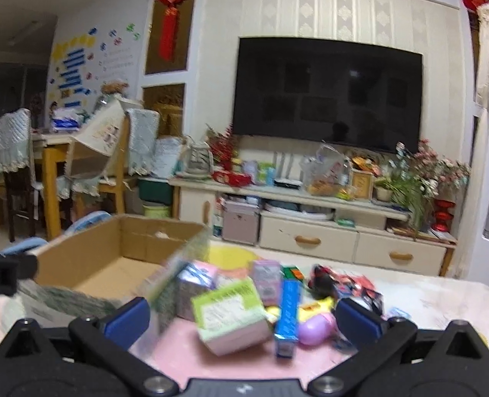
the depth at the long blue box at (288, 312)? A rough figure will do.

334 mm

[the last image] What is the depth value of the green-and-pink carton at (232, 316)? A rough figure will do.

310 mm

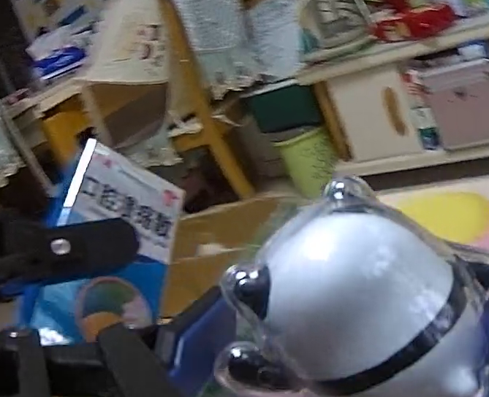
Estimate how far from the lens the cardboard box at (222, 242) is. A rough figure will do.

458 mm

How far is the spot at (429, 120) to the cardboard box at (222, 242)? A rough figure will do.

1073 mm

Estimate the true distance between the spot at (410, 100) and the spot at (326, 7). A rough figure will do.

392 mm

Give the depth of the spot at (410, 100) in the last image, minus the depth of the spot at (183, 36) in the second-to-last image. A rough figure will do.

-383 mm

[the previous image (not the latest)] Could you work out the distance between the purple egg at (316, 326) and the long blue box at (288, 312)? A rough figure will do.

54 mm

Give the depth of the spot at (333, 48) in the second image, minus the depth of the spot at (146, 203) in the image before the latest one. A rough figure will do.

-279 mm

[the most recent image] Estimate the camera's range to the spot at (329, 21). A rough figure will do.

1529 mm

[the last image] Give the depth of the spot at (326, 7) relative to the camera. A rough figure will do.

1512 mm

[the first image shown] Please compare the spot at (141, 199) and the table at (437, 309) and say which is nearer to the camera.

the table at (437, 309)

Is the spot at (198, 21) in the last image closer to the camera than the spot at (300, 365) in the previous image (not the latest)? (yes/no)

no

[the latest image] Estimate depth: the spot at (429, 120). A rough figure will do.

1372 mm

